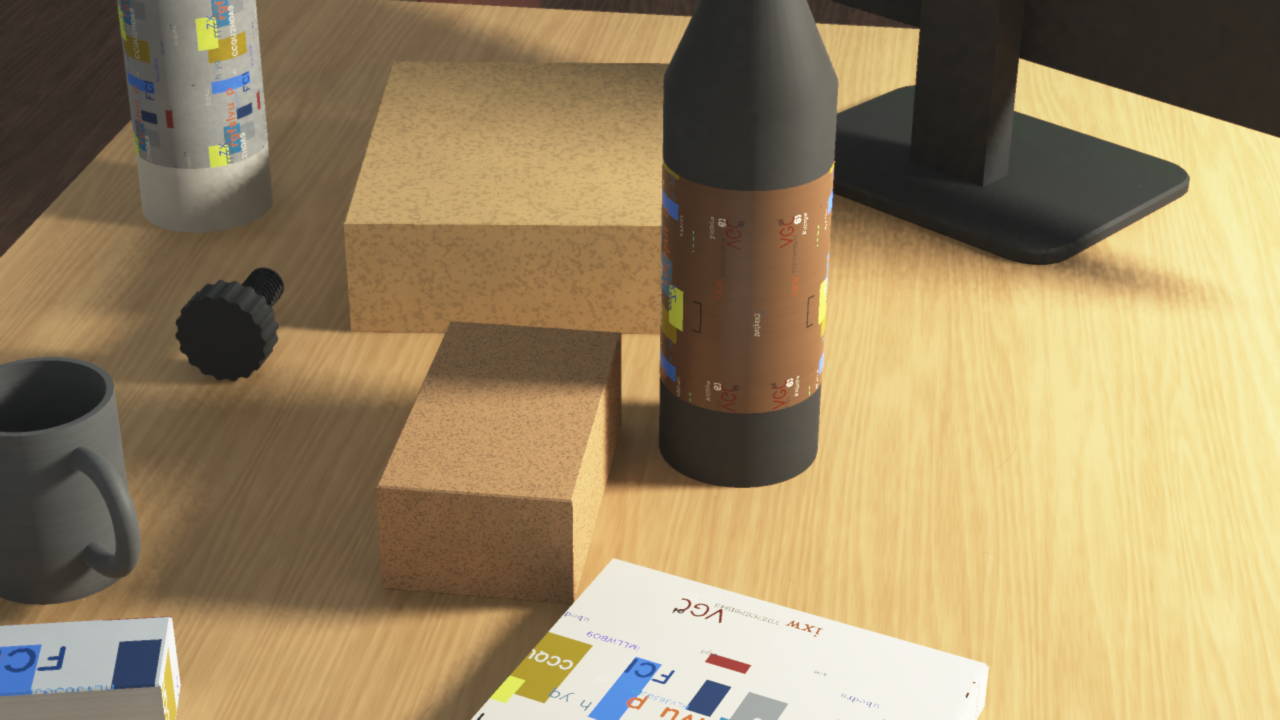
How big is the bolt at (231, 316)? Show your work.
True span ≈ 5.0 cm
Endpoints: (220, 280), (249, 376)
Apparent span = √((249 - 220)² + (376 - 280)²) = 100 px
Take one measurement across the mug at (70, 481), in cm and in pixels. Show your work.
True span ≈ 10.3 cm
Endpoints: (70, 358), (70, 600)
Apparent span = 600 - 358 = 242 px
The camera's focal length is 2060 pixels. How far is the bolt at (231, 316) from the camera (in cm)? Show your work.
Depth = focal length × true span / apparent span = 2060 × 5.0 / 100 = 103.0 cm
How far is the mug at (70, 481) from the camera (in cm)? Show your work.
Depth = focal length × true span / apparent span = 2060 × 10.3 / 242 = 87.7 cm
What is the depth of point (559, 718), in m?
0.772
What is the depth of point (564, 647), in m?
0.811
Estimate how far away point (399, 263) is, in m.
1.062
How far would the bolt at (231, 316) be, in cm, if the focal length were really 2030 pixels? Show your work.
Depth = focal length × true span / apparent span = 2030 × 5.0 / 100 = 101.5 cm
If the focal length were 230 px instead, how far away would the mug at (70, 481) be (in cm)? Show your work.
Depth = focal length × true span / apparent span = 230 × 10.3 / 242 = 9.8 cm
